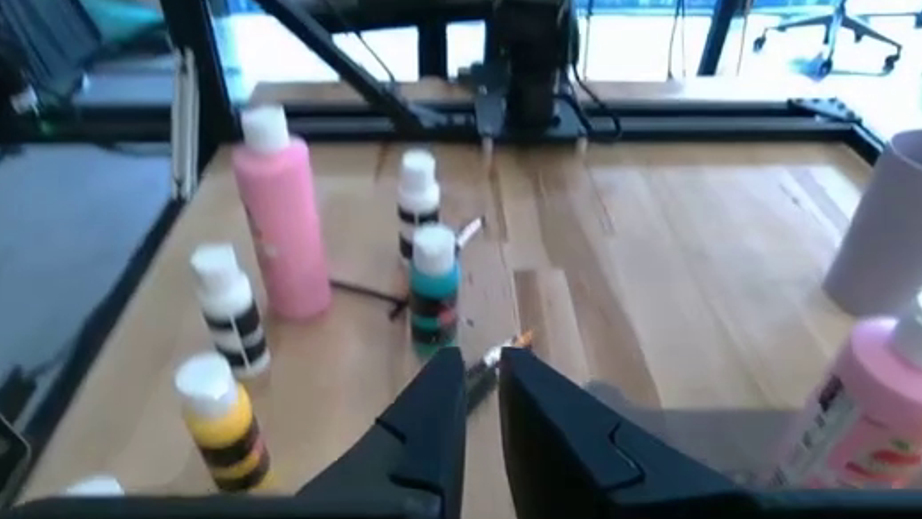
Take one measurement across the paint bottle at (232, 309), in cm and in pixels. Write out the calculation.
Physical span ≈ 3.2 cm
Opposite edges: (205, 318), (254, 302)
Apparent span = √((254 - 205)² + (318 - 302)²) = 52 px
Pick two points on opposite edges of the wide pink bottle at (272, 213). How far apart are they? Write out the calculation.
Physical span ≈ 4.5 cm
Opposite edges: (248, 218), (315, 207)
Apparent span = √((315 - 248)² + (218 - 207)²) = 68 px
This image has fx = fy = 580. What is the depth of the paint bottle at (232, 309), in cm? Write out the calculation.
Distance from the camera = focal length × physical span / apparent span = 580 × 3.2 / 52 = 35.7 cm
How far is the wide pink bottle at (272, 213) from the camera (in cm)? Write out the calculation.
Distance from the camera = focal length × physical span / apparent span = 580 × 4.5 / 68 = 38.4 cm
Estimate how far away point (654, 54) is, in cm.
299.8
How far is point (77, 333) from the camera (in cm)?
43.2
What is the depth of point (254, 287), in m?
0.48
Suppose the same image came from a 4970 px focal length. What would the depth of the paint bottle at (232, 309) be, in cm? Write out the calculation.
Distance from the camera = focal length × physical span / apparent span = 4970 × 3.2 / 52 = 305.8 cm
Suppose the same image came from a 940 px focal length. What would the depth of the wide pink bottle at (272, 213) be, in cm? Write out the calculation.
Distance from the camera = focal length × physical span / apparent span = 940 × 4.5 / 68 = 62.2 cm
